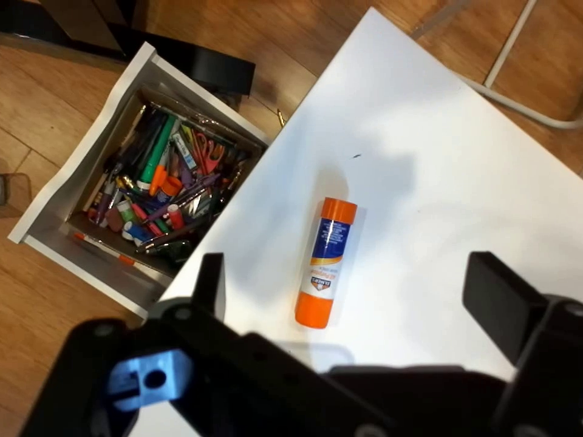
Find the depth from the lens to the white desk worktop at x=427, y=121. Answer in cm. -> 38.3cm
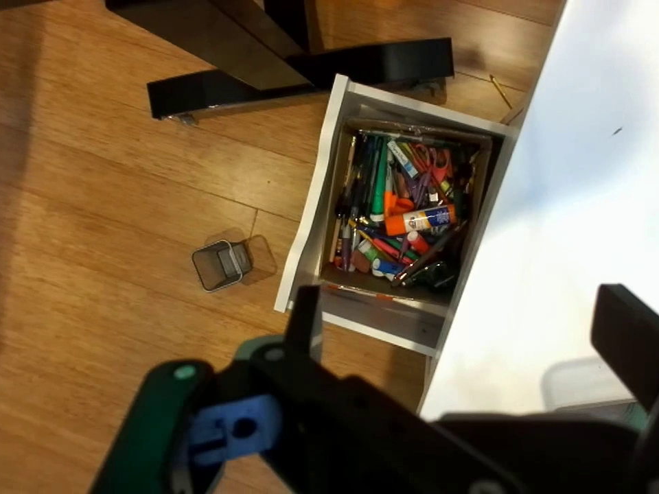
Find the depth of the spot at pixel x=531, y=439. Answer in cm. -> 8.8cm
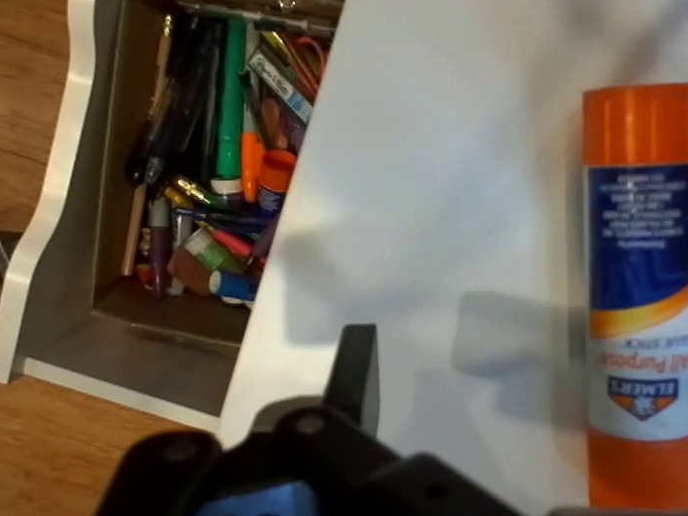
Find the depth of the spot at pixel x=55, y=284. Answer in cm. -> 52.5cm
